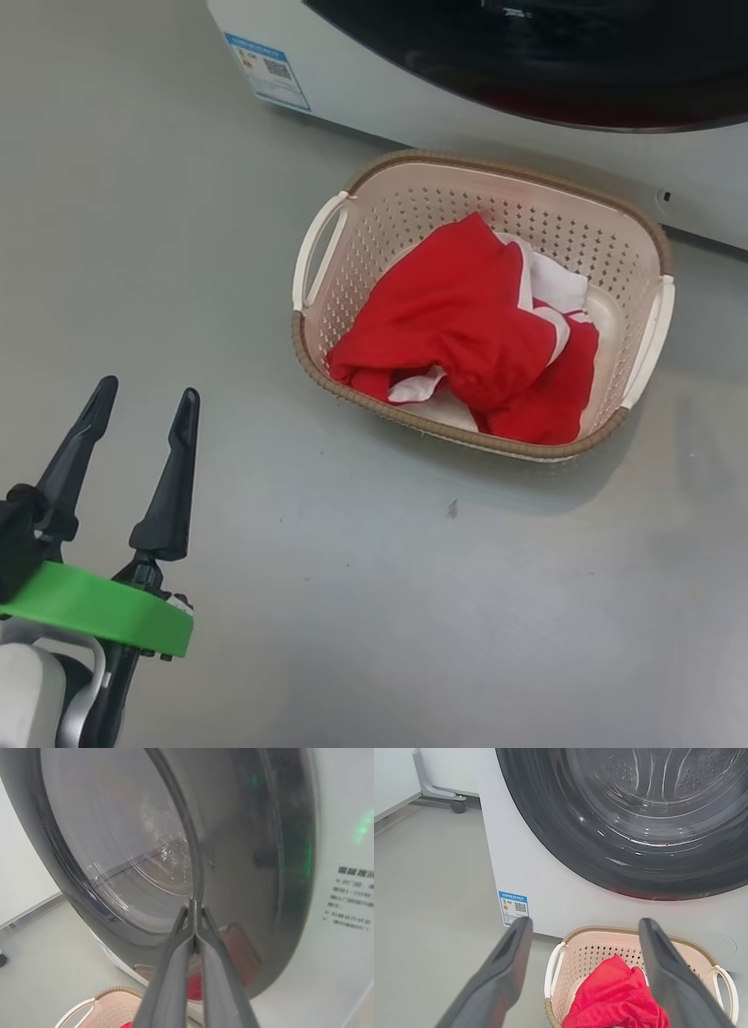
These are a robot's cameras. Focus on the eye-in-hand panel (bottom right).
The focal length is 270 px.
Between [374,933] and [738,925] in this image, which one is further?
[374,933]

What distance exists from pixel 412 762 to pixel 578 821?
0.943m

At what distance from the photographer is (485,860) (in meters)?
0.885

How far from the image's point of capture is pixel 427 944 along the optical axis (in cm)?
62.5

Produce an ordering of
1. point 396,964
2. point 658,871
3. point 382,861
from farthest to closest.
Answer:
point 382,861 > point 396,964 > point 658,871

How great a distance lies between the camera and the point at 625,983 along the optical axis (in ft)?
1.373

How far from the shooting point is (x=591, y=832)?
43.7 centimetres

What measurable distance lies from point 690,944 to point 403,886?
29.17 inches

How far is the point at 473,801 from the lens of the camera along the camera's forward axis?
3.899ft

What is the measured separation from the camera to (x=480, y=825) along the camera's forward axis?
3.510ft

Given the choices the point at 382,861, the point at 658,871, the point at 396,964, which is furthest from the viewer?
the point at 382,861

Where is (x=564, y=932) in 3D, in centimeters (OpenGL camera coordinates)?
(1.0, -9.9, -60.9)

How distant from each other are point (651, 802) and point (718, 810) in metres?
0.102

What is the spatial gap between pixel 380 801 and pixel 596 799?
0.878 m

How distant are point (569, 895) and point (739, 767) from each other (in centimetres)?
35.3

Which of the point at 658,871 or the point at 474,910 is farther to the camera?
the point at 474,910

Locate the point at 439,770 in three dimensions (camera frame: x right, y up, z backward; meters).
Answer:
(-0.488, 0.472, -1.120)

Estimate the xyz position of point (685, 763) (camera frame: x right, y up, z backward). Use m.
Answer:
(0.183, 0.185, -0.374)

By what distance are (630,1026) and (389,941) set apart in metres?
0.541

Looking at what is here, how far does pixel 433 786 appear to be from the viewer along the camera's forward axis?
1176 millimetres

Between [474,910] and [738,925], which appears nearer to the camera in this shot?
[738,925]

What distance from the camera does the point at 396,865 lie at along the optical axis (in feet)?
2.806

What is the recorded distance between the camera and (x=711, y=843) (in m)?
0.378
